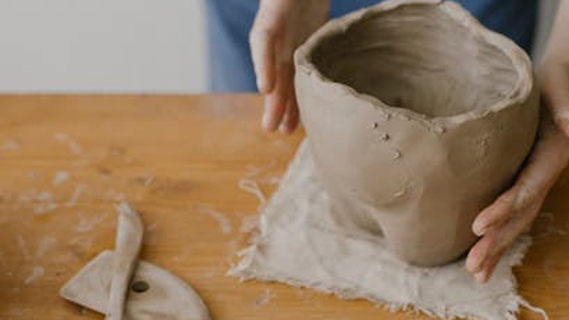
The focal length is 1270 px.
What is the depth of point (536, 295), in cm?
91.5
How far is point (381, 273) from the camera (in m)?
0.93
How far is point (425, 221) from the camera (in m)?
0.90
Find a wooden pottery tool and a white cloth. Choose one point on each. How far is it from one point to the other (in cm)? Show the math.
Wooden pottery tool: pixel (139, 292), depth ≈ 90.5 cm
White cloth: pixel (367, 262), depth ≈ 94.3 cm
Offset across the image ≈ 16.4 cm
Depth offset = 94.3 - 90.5 = 3.8 cm
Total distance = √(offset across the image² + depth offset²) = √(16.4² + 3.8²) = 16.8 cm
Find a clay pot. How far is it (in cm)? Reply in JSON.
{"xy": [415, 120], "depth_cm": 84.1}
